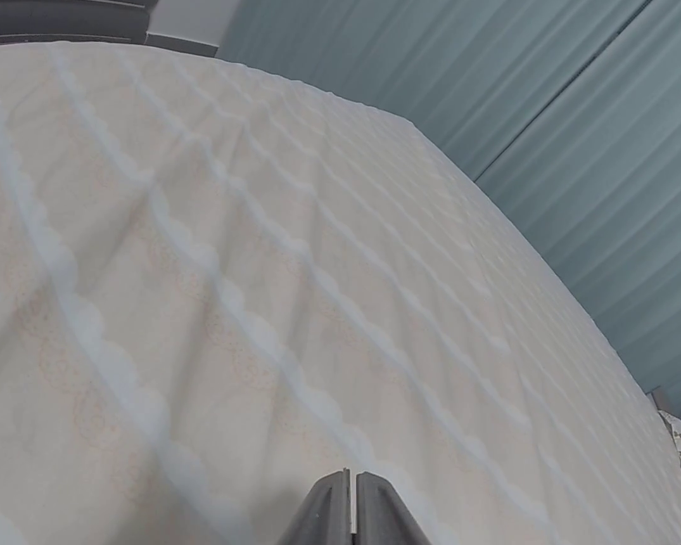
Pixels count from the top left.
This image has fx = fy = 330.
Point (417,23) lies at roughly 1206 millimetres from the camera.
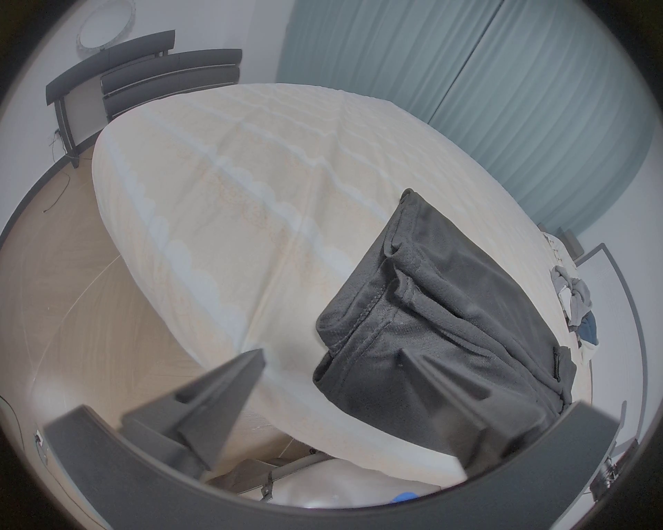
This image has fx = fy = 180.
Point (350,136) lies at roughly 248 millimetres from the camera.
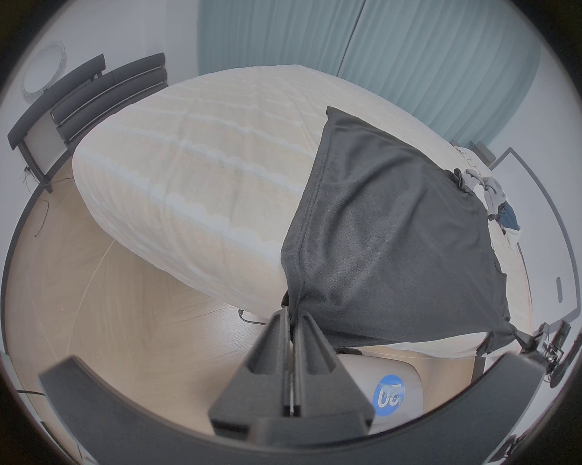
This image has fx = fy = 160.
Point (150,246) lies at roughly 172 millimetres from the camera.
